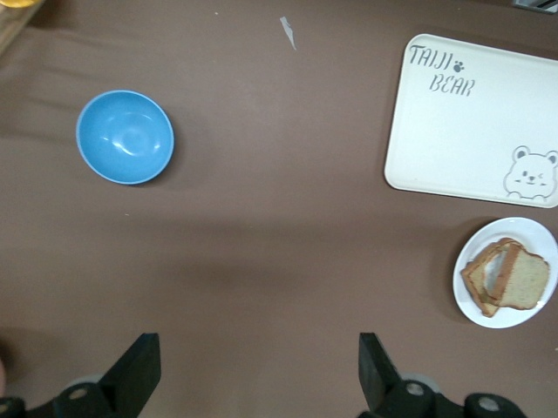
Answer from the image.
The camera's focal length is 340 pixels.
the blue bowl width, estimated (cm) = 13
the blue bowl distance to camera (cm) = 53
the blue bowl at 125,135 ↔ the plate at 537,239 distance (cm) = 77
